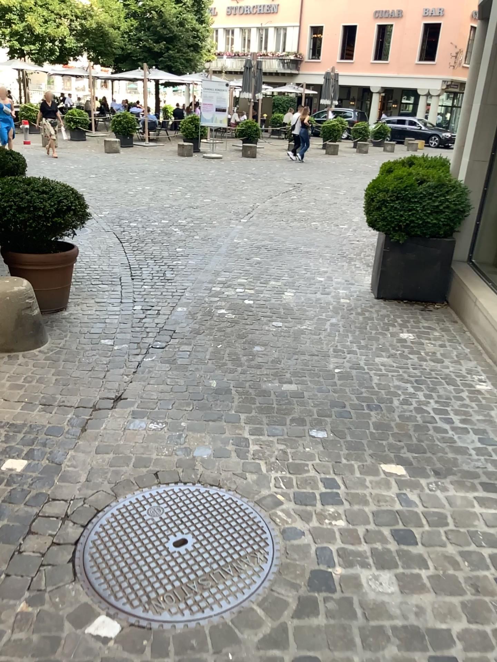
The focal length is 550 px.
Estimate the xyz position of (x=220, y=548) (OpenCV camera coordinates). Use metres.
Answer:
(-0.10, 0.82, 2.01)

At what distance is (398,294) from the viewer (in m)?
4.88

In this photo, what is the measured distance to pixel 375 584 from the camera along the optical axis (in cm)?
186

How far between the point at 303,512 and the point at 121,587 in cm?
76

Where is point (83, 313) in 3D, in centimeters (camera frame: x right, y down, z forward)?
(-128, -8, 426)

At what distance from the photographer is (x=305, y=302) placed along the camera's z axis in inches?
188

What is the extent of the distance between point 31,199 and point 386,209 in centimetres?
288

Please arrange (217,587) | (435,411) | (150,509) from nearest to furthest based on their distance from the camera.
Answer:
(217,587) < (150,509) < (435,411)

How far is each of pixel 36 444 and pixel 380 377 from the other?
2.03 metres

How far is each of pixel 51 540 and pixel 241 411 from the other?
1237 millimetres

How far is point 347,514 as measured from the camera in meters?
2.20

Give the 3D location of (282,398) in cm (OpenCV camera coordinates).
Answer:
(20, 43, 314)

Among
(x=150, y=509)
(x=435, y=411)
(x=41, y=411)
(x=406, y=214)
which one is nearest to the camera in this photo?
(x=150, y=509)

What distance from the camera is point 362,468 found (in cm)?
251

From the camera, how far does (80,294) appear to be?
4.62 metres

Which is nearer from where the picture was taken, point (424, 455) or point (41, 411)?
point (424, 455)

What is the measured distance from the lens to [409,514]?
7.23ft

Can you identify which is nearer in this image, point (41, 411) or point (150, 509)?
point (150, 509)

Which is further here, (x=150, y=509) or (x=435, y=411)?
(x=435, y=411)

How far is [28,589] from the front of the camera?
178 cm

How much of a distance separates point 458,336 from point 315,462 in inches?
86.7

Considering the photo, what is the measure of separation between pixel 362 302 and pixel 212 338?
159cm

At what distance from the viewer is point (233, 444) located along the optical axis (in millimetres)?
2678
